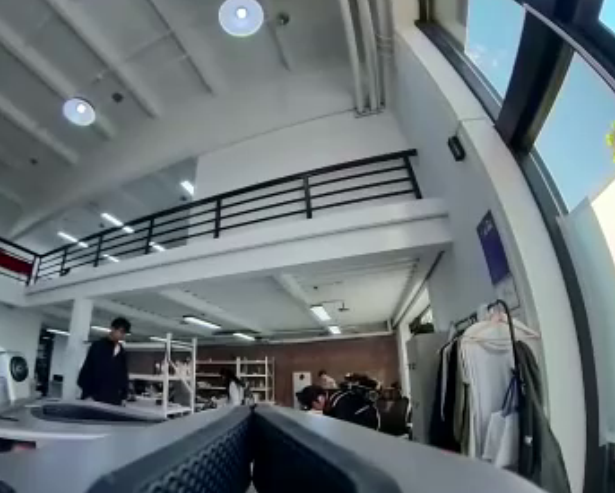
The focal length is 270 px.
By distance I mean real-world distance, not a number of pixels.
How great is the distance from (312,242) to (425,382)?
191.0 cm

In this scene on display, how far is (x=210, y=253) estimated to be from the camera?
3.112 metres

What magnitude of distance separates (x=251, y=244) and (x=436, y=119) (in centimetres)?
225.1

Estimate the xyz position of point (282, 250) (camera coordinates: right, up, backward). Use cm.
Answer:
(-27.3, -3.9, -296.8)

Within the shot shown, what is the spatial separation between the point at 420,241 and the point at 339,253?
0.808 m

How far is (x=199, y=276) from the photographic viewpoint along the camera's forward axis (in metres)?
3.099

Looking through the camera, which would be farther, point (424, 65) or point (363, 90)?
point (363, 90)

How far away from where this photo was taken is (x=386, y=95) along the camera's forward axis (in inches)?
141.24

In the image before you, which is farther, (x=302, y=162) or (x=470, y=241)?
(x=302, y=162)

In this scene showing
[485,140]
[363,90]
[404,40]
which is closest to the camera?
[485,140]

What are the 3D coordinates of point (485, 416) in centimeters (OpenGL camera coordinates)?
(99.5, -87.5, -120.9)

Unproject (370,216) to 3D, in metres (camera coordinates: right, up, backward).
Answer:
(0.645, 0.313, -2.805)

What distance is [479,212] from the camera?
191.7cm

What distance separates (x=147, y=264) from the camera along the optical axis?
3311 millimetres

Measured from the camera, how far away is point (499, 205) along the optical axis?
1623 millimetres

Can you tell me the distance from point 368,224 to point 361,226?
0.245 feet

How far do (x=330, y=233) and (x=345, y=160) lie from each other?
118.5 cm

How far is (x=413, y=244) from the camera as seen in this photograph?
2668mm

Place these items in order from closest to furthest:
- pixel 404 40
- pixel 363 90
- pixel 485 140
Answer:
1. pixel 485 140
2. pixel 404 40
3. pixel 363 90

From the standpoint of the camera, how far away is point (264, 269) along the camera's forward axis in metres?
2.944

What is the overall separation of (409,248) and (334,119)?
2307 millimetres

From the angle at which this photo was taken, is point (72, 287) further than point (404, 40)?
Yes

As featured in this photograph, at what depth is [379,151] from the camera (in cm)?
342.5
